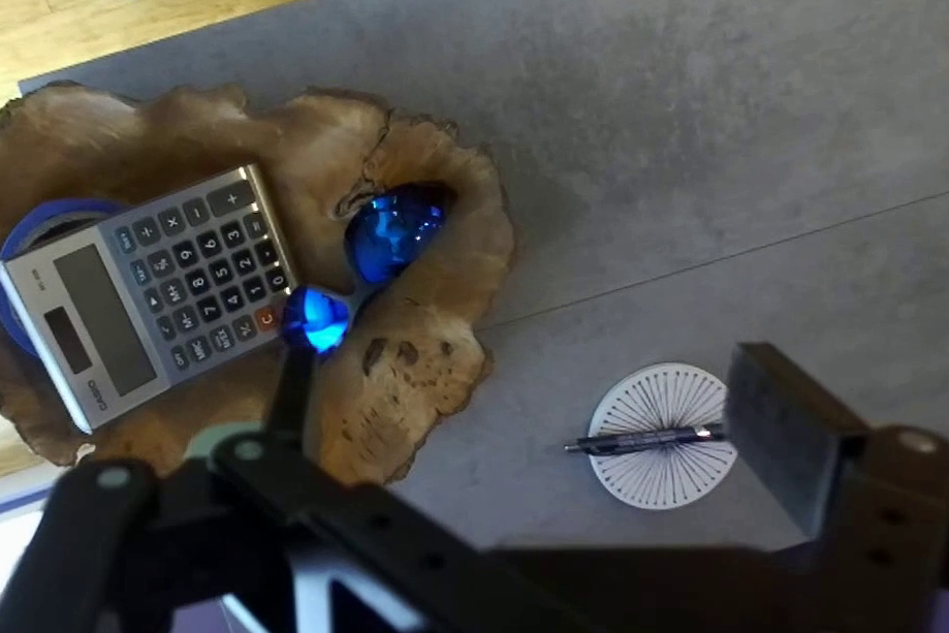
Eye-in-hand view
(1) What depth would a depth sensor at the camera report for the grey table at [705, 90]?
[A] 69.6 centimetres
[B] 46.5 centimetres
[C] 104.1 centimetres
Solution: [B]
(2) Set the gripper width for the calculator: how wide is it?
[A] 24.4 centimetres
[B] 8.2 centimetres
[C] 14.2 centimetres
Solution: [C]
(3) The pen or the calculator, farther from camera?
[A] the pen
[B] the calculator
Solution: [A]
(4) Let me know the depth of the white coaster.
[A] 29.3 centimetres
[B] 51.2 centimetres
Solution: [B]
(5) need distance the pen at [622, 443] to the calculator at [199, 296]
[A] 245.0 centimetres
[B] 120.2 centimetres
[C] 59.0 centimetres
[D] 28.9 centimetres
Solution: [D]
